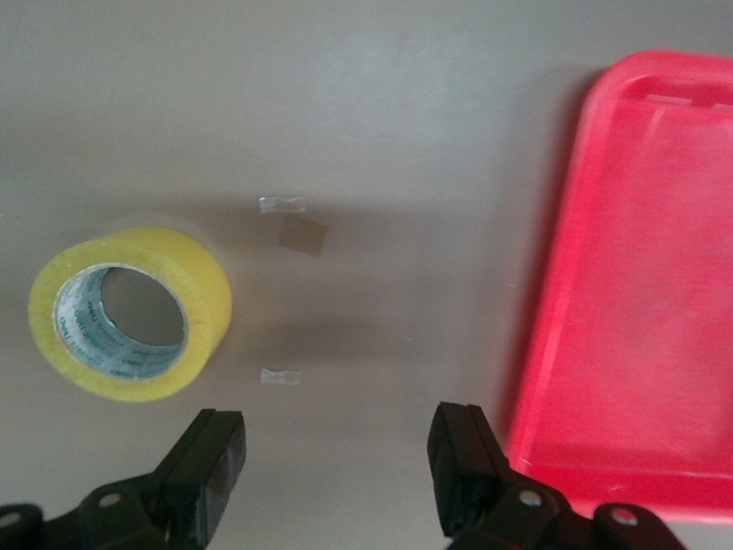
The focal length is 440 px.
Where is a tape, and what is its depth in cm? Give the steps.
Location: (118, 367)
Edge pixels: (108, 236), (157, 398)
Apparent size = sqrt((157 - 108)^2 + (398 - 236)^2) = 169 px
Physical size: about 10.6 cm
Distance from the camera = focal length * physical size / apparent size = 440 * 10.6 / 169 = 27.6 cm
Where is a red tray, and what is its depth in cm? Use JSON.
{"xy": [624, 415], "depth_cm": 35.2}
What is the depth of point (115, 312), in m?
0.316
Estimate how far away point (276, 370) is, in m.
0.334
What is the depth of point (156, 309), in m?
0.318
